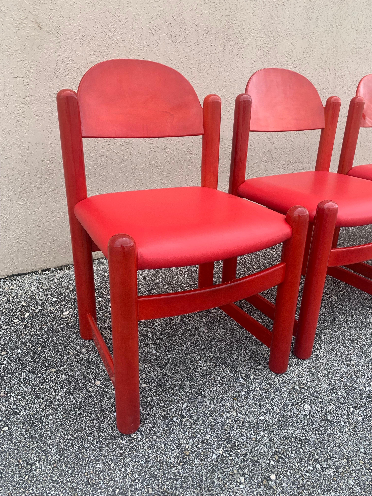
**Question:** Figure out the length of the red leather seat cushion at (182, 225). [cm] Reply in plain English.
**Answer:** A ruler laid along the red leather seat cushion at (182, 225) would read about 47.9 centimeters.

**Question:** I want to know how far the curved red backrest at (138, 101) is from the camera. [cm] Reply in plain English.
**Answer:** The estimated depth of the curved red backrest at (138, 101) from the camera is 119.8 centimeters.

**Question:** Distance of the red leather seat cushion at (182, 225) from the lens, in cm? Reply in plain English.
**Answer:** From the lens, the red leather seat cushion at (182, 225) is about 95.9 centimeters away.

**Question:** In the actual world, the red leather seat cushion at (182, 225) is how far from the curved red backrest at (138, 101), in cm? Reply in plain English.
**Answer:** The estimated distance from the curved red backrest at (138, 101) to the red leather seat cushion at (182, 225) is 43.9 centimeters.

